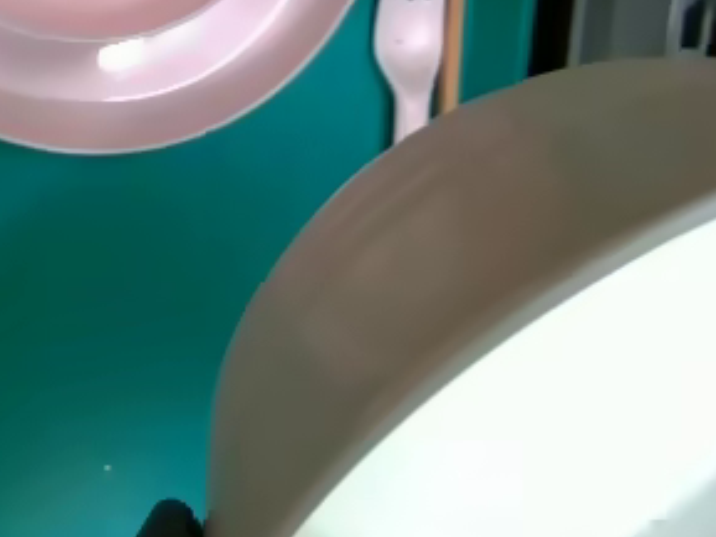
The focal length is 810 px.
Estimate the distance between the camera and the spot at (68, 164).
A: 57 centimeters B: 125 centimeters C: 26 centimeters
=> C: 26 centimeters
Which is nearer in depth, the spot at (499, 387) or the spot at (348, 246)?
A: the spot at (348, 246) B: the spot at (499, 387)
=> A: the spot at (348, 246)
For this photo, is the spot at (261, 399) or the spot at (427, 60) closer to the camera?
A: the spot at (261, 399) B: the spot at (427, 60)
=> A: the spot at (261, 399)
Estimate the real-world distance between the spot at (370, 3) and the spot at (348, 246).
A: 22 centimeters B: 32 centimeters C: 46 centimeters
=> A: 22 centimeters
Depth to the spot at (454, 241), please.
A: 15 centimeters B: 8 centimeters C: 50 centimeters D: 27 centimeters
=> B: 8 centimeters
Report the depth value at the spot at (370, 3).
A: 57 centimeters B: 29 centimeters
=> B: 29 centimeters
